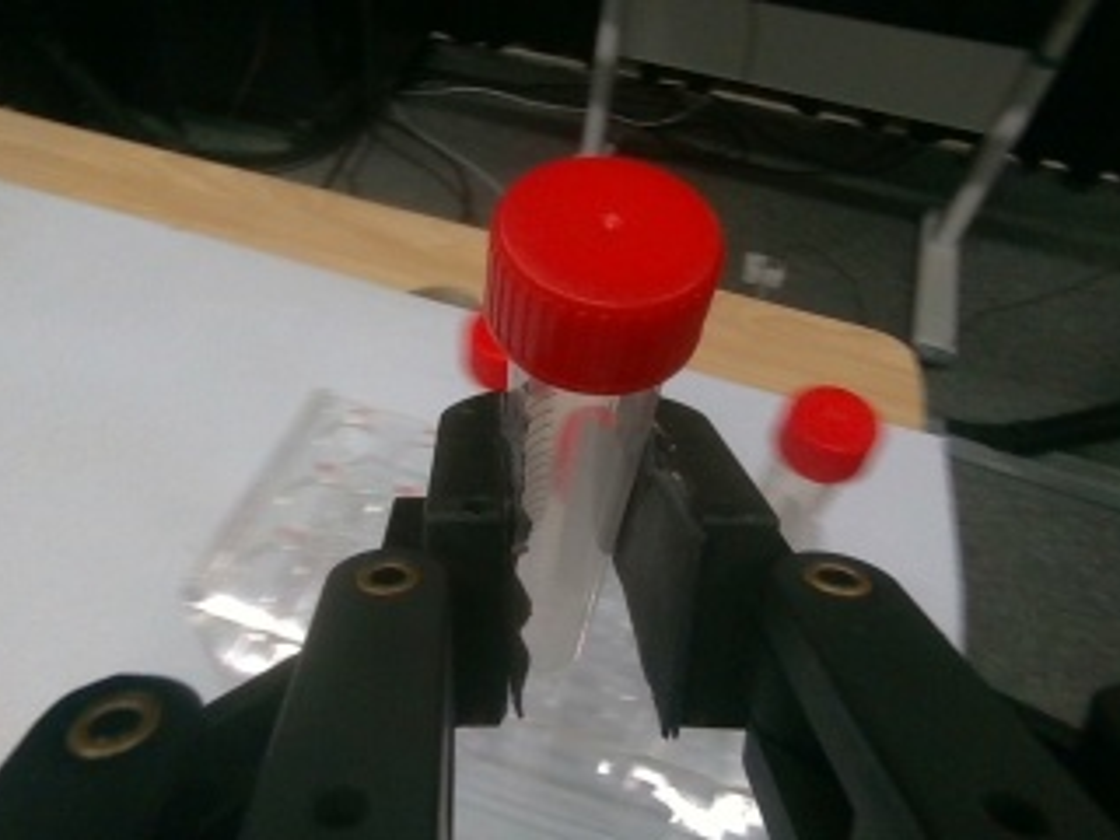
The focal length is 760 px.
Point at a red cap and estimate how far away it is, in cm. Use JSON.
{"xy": [603, 236], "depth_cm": 5.4}
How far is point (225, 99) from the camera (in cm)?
149.7
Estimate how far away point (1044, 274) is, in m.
1.532
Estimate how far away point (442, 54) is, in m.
2.089
